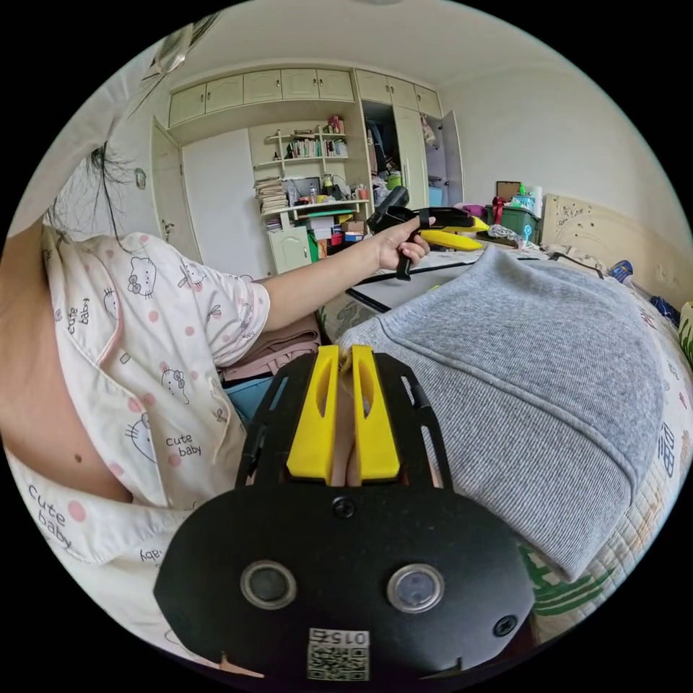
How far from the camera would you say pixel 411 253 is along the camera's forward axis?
371 mm

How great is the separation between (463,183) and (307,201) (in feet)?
7.978

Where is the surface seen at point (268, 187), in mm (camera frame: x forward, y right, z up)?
(1854, -894, 1948)

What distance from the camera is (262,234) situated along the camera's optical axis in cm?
266.9

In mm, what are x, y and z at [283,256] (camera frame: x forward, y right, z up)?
(2382, -773, 1224)

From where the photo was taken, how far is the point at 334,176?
244.2cm

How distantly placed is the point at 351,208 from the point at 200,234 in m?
2.301

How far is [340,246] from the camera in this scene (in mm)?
2855

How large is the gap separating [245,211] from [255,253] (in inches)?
26.76

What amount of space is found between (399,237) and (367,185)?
8.890ft

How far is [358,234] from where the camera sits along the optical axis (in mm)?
2549

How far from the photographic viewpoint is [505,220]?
1.610 metres

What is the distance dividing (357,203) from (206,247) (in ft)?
7.671

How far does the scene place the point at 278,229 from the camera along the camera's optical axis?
7.391 feet

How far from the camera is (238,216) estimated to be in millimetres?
2422

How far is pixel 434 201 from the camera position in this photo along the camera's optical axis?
265.7 cm

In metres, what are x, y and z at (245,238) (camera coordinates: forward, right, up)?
(2.627, -1.505, 1.735)

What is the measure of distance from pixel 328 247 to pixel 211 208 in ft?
6.375
